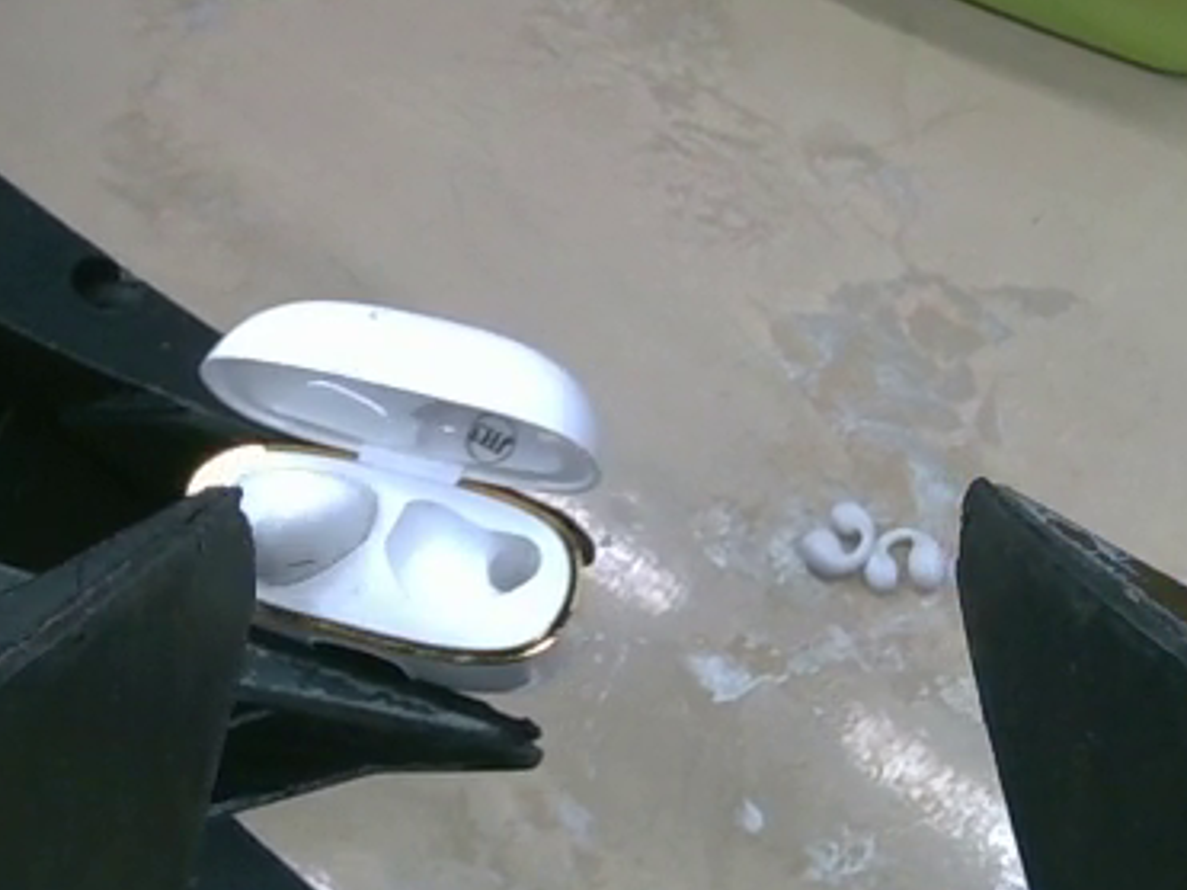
I'd like the real length of the lid near (420, 392), please. Measure in cm. -> 5.0 cm
Which one is less deep in the scene, the earbud near (820, 549) or the lid near (420, 392)? -> the lid
what depth is the charging case near (407, 536) at
Measure in cm. -> 16.3 cm
